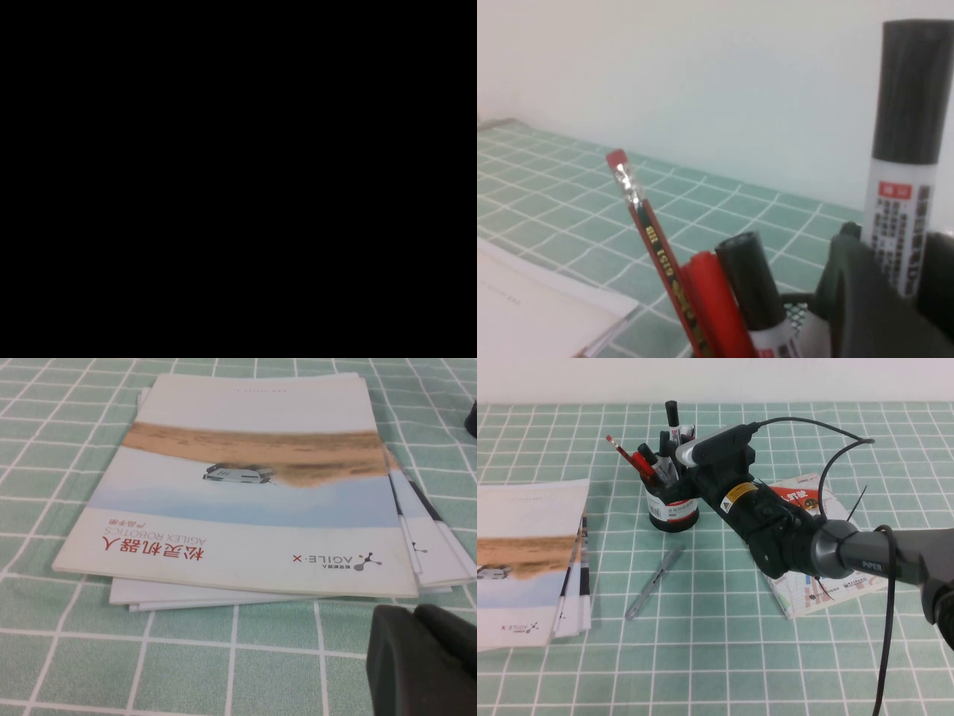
<question>I want to know how far pixel (868, 61) is from the camera.</question>
<answer>About 43.0 cm from the camera.</answer>
<question>Who is nearer to the camera, pixel (734, 183) or pixel (534, 255)?</question>
<answer>Pixel (534, 255).</answer>
<question>depth from camera for pixel (682, 129)</question>
<answer>Approximately 60.9 cm.</answer>
